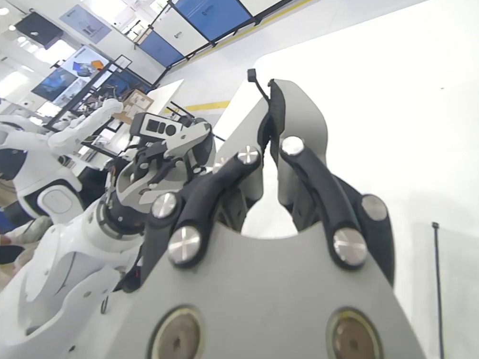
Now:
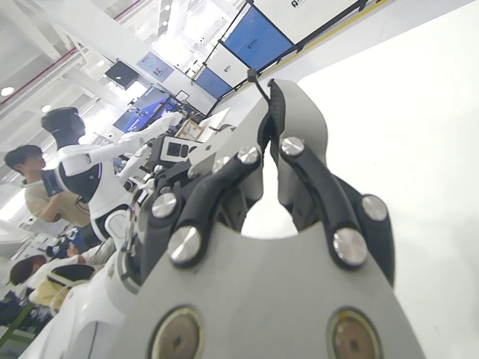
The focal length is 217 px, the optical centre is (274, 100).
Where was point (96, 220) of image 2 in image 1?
[25, 197]
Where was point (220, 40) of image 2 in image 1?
[169, 1]
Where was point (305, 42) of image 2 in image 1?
[263, 15]
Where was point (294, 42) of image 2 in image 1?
[253, 14]
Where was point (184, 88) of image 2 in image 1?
[125, 53]
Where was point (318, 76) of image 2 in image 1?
[277, 58]
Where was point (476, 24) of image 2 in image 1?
[403, 33]
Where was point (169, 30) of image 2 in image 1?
out of view
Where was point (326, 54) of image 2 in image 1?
[283, 30]
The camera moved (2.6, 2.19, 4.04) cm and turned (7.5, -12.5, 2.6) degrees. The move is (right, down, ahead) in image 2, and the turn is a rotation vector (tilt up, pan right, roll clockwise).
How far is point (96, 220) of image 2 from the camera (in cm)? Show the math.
Match in image 1: (25, 197)
Lens distortion: too large to triangulate
Estimated depth ~ 130.1 cm
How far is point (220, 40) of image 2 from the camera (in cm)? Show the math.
Match in image 1: (169, 1)
Lens distortion: small
Corrected for the turn = (169, 1) rotated by (-7.5, 12.5, -2.6) degrees = (223, 43)
Parallax in x = 223 - 220 = 3 px, too small to triangulate
Estimated depth ~ 369.4 cm
